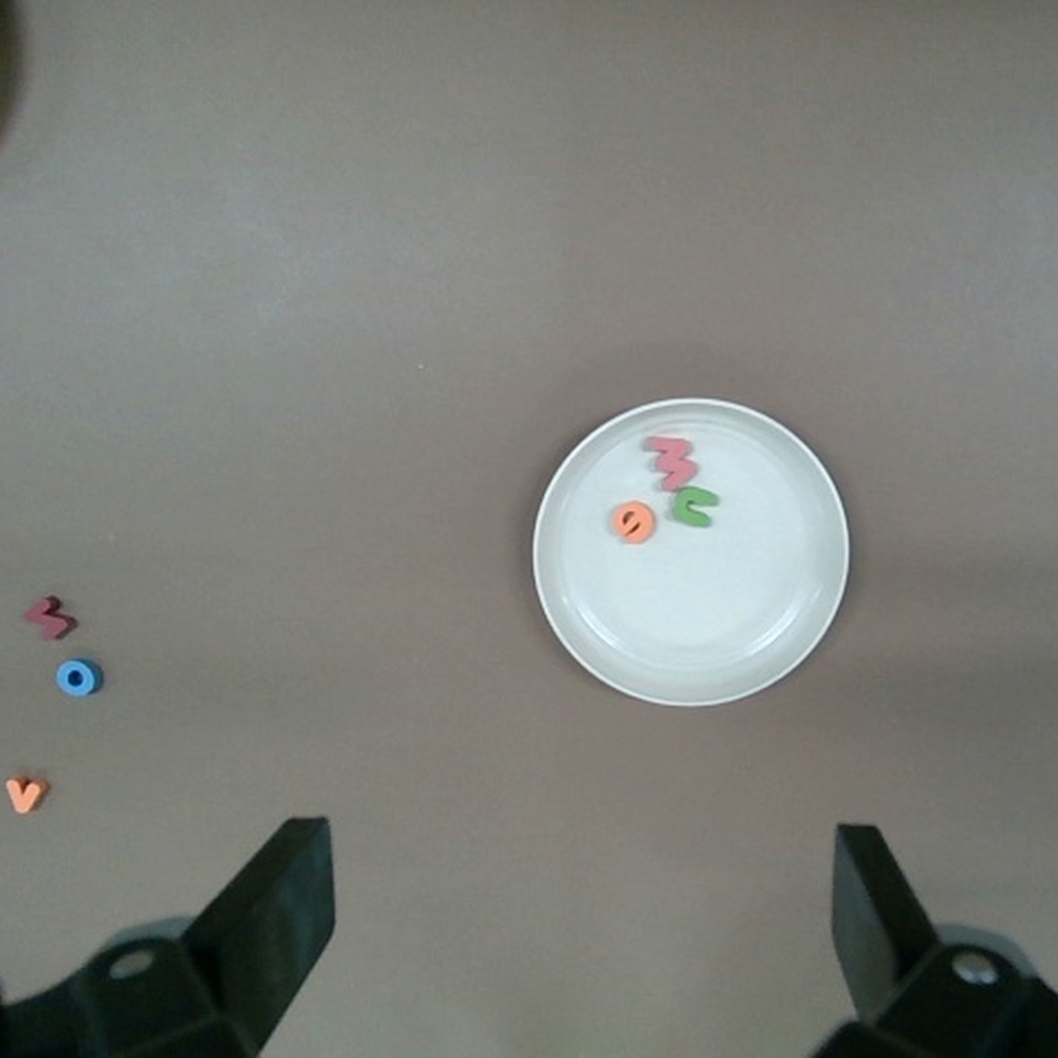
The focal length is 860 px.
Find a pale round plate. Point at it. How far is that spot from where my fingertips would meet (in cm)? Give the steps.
Where the fingertips would meet: pixel (590, 843), depth ≈ 16.4 cm
Pale round plate: pixel (697, 616), depth ≈ 56.4 cm
Forward = object depth - fingertip depth = 56.4 - 16.4 = 40.0 cm
Right of the fingertips ≈ 4.4 cm
Down from the fingertips ≈ -0.5 cm
Straight-line distance = √(forward² + right² + down²) = √(40.0² + 4.4² + (-0.5)²) = 40.2 cm
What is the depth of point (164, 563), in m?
0.566
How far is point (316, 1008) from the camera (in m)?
0.627
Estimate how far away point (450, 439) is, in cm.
54.9
